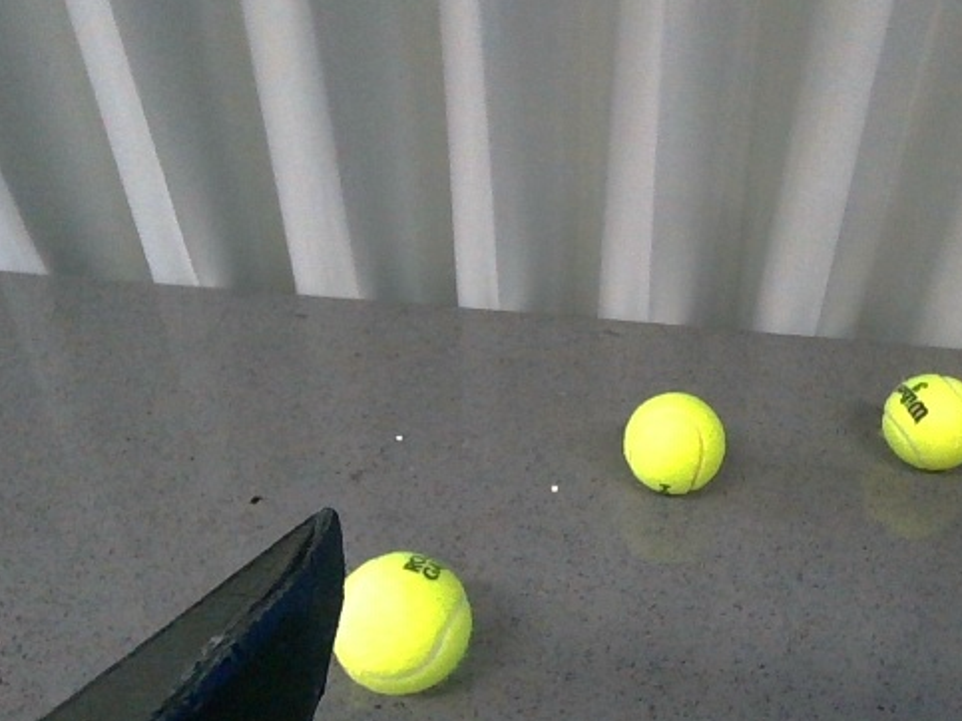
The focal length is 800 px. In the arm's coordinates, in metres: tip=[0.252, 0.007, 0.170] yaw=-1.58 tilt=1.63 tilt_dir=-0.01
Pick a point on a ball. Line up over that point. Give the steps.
Ball: pixel (405, 620)
Where the gripper would land: below the image
Error right in the image ≈ -0.087 m
Error up in the image ≈ 0.194 m
Image right, in the arm's axes = (cos(yaw), sin(yaw)) = (cos(-1.58), sin(-1.58)) = (-0.009, -1.000)
Image up, in the arm's axes = (-sin(yaw), cos(yaw)) = (1.000, -0.009)
Move = error right × image right + error up × image up = -0.087 × (-0.009, -1.000) + 0.194 × (1.000, -0.009) = (0.195, 0.085) m
Target = tip + move = (0.252, 0.007) + (0.195, 0.085) = (0.447, 0.092) m
Length of the move = √(0.195² + 0.085²) = 0.213 m
Lined up before the move (within 0.02 m)? 0.213 ≥ 0.02, so no
